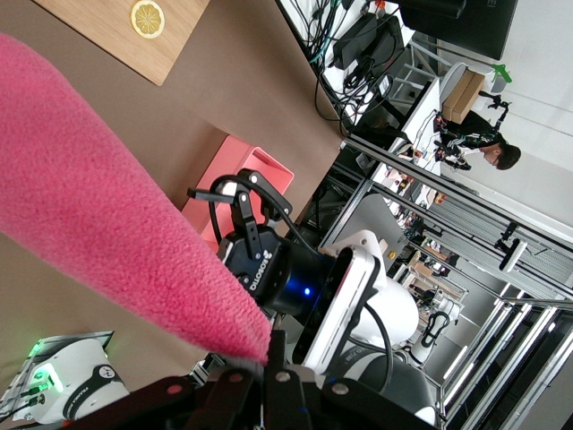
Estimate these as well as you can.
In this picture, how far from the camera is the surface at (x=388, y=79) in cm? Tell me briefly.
The depth of the surface at (x=388, y=79) is 132.8 cm.

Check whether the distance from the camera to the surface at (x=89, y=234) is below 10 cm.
Nope.

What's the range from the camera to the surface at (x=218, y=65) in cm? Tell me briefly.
The surface at (x=218, y=65) sits 75.2 cm from the camera.

